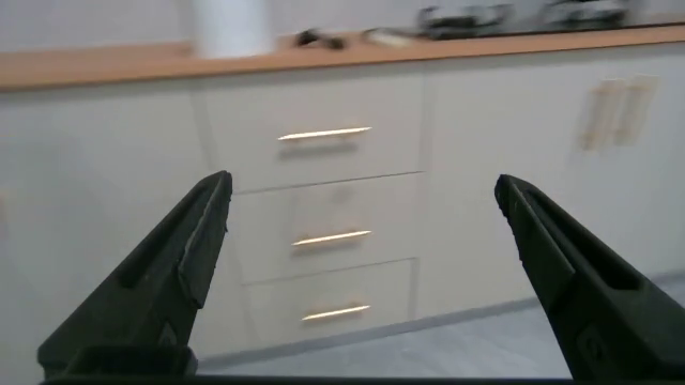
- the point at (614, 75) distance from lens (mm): 697
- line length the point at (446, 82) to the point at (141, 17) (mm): 905
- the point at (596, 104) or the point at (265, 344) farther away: point at (265, 344)
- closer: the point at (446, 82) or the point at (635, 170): point at (446, 82)
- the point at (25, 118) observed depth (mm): 543
